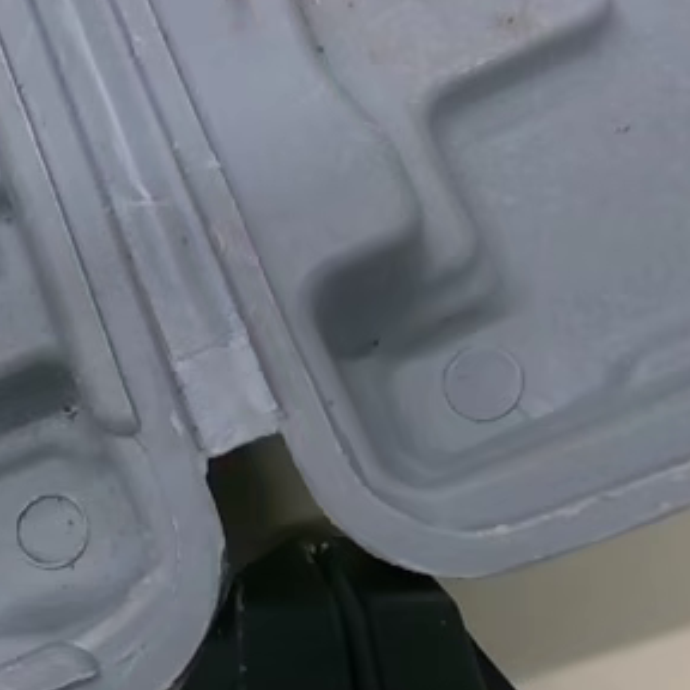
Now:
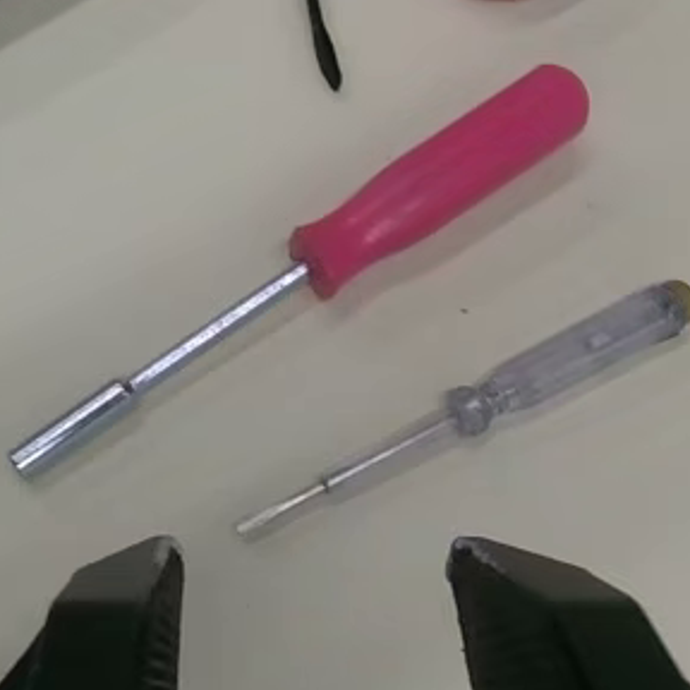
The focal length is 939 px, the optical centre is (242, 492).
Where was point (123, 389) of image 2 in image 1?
out of view
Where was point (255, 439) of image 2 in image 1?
out of view
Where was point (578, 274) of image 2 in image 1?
out of view
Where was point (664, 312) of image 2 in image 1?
out of view
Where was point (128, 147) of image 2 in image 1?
out of view
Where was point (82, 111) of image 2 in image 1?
out of view
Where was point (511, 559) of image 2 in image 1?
on the gripper
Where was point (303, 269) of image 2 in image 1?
out of view
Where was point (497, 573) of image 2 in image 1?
on the gripper
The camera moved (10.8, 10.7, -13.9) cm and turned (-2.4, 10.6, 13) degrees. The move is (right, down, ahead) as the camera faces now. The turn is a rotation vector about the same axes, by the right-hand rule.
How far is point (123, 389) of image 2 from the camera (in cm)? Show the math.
Same point in image 1: out of view, so can't triangulate
Estimated depth ≈ 23.7 cm
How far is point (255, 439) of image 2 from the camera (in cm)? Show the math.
Same point in image 1: out of view, so can't triangulate
Estimated depth ≈ 24.1 cm
